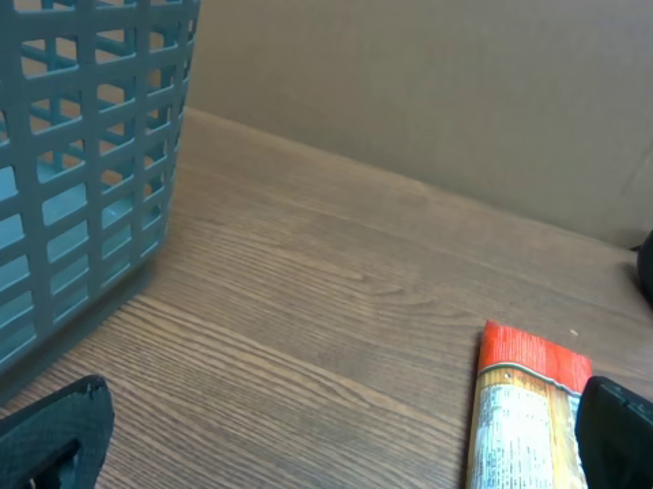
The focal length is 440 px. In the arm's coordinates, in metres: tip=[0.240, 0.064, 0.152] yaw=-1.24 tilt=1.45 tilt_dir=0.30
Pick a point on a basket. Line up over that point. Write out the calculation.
Basket: pixel (44, 82)
Spot straight below the gripper: below the image
Error right in the image ≈ -0.121 m
Error up in the image ≈ 0.118 m
Image right, in the arm's axes = (cos(yaw), sin(yaw)) = (cos(-1.24), sin(-1.24)) = (0.325, -0.946)
Image up, in the arm's axes = (-sin(yaw), cos(yaw)) = (0.946, 0.325)
Move = error right × image right + error up × image up = -0.121 × (0.325, -0.946) + 0.118 × (0.946, 0.325) = (0.072, 0.153) m
Target = tip + move = (0.240, 0.064) + (0.072, 0.153) = (0.312, 0.217) m
Length of the move = √(0.072² + 0.153²) = 0.169 m
Already lined up (within 0.02 m)? 0.169 ≥ 0.02, so no
